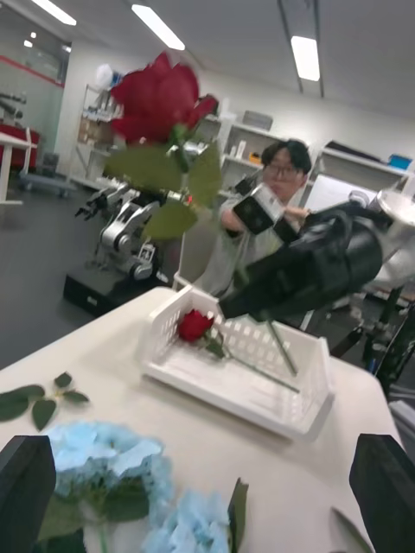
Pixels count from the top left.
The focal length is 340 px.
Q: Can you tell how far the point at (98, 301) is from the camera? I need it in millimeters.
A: 2270 mm from the camera.
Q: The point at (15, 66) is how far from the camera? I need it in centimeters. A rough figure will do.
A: The depth is 559 cm.
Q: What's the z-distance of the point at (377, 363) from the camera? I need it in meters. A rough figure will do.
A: Roughly 1.16 m from the viewpoint.
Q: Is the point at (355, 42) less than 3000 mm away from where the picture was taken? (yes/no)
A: no
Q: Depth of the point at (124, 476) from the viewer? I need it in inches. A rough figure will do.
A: About 16 in from the camera.
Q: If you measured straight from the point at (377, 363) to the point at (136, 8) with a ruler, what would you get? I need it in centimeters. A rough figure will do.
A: It comes to 561 cm.
